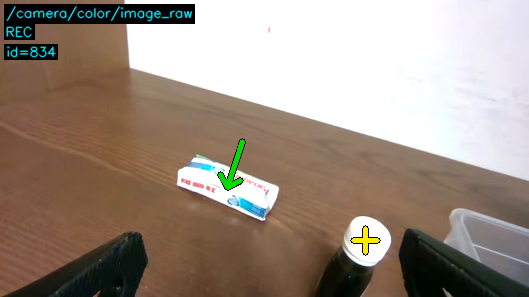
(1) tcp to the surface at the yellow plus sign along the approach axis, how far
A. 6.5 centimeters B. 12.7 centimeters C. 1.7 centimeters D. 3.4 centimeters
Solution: A
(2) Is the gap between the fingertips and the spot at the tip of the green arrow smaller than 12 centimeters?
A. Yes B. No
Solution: B
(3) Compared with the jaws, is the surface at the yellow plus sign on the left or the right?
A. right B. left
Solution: A
